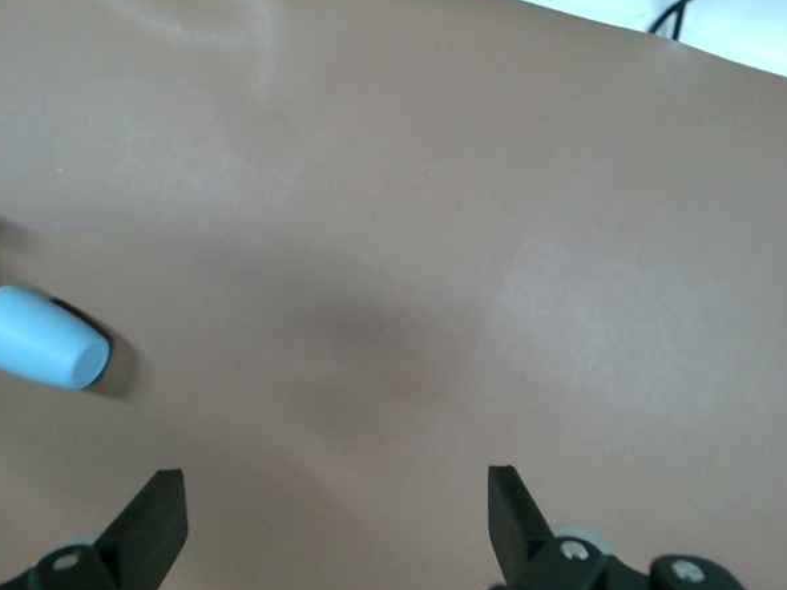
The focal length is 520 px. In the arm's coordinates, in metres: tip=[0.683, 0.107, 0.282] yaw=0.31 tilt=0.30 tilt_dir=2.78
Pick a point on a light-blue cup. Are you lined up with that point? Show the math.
Light-blue cup: pixel (15, 331)
Where the gripper would land: (434, 378)
Error right in the image ≈ -0.372 m
Error up in the image ≈ 0.045 m
Image right, in the arm's axes = (cos(yaw), sin(yaw)) = (cos(0.31), sin(0.31)) = (0.952, 0.305)
Image up, in the arm's axes = (-sin(yaw), cos(yaw)) = (-0.305, 0.952)
Move = error right × image right + error up × image up = -0.372 × (0.952, 0.305) + 0.045 × (-0.305, 0.952) = (-0.368, -0.071) m
New position = tip + move = (0.683, 0.107) + (-0.368, -0.071) = (0.315, 0.036) m
Distance to move = √((-0.368)² + (-0.071)²) = 0.375 m
Lined up (within 0.02 m)? 0.375 ≥ 0.02, so no
